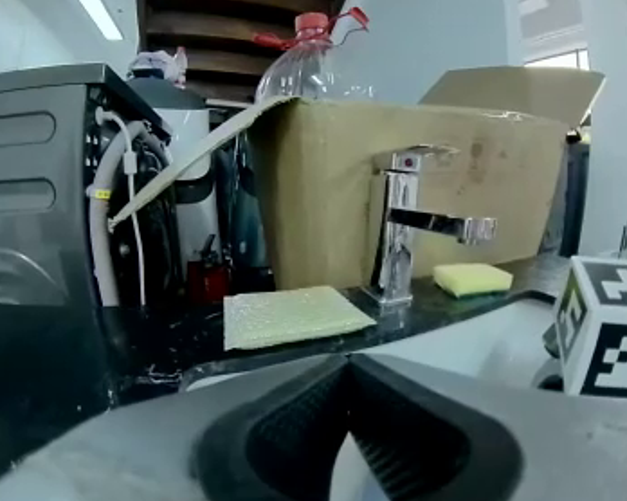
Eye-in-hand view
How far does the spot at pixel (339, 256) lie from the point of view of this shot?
About 34.3 cm from the camera.
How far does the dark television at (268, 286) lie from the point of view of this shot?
I'd need a view that shows the dark television, and this one doesn't.
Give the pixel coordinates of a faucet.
(395, 224)
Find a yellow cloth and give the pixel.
(292, 316)
